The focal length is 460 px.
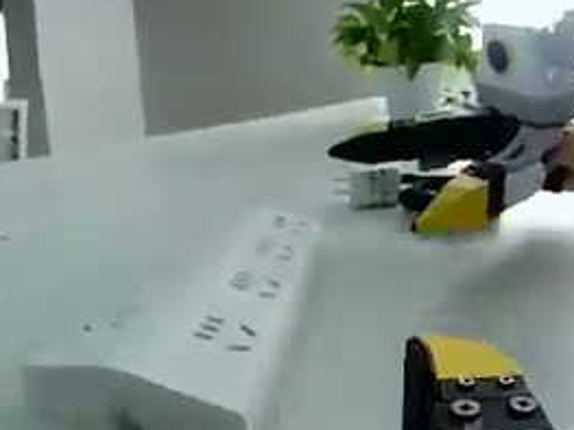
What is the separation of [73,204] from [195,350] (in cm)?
39.8

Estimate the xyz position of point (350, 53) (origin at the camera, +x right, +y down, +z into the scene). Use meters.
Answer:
(0.173, -0.392, 1.110)

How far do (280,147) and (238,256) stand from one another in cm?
59.7

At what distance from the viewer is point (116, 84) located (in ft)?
9.919

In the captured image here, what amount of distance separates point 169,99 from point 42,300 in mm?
3563

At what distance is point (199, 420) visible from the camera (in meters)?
0.144

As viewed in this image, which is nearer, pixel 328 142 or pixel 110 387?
pixel 110 387

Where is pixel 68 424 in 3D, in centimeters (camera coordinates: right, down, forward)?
(-7.9, 8.7, 15.7)

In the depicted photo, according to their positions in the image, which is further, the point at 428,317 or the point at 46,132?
the point at 46,132

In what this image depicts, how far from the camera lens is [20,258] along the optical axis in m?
0.329

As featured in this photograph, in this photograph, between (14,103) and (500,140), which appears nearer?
(500,140)

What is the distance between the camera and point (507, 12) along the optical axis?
1.979 meters

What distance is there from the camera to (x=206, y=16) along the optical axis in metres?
3.102

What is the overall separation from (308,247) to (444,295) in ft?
0.288

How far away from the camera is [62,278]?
0.974 ft

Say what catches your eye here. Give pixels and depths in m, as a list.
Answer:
- long white power strip (199, 328): 0.180 m
- small white charger (374, 190): 0.425 m
- potted plant (411, 22): 0.922 m

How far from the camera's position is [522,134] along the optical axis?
278mm

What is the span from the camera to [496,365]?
0.101 meters
